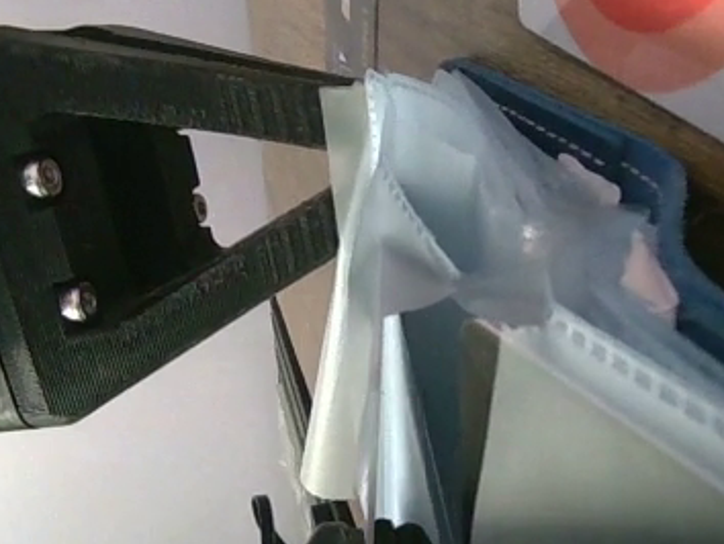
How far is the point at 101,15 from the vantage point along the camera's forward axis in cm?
49.0

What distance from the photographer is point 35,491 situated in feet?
2.090

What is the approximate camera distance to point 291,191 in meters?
0.388

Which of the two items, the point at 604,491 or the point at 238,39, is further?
the point at 238,39

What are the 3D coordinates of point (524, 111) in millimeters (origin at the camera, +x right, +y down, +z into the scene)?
(22, -21, 106)

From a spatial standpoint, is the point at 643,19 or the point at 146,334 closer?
the point at 643,19

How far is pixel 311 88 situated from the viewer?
128 mm

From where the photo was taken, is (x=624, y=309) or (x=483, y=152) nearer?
(x=624, y=309)

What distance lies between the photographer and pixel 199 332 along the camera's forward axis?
0.445 feet

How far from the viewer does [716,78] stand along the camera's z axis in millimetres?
73

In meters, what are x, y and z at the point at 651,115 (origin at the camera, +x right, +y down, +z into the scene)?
(0.031, -0.017, 0.085)

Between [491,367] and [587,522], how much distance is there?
0.060ft

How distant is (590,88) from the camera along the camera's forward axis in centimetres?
9.7

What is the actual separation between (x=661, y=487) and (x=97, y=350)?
96mm

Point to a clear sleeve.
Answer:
(350, 324)

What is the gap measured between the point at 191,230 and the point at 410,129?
76mm

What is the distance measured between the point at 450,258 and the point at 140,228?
0.082m

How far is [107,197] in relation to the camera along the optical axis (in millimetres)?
142
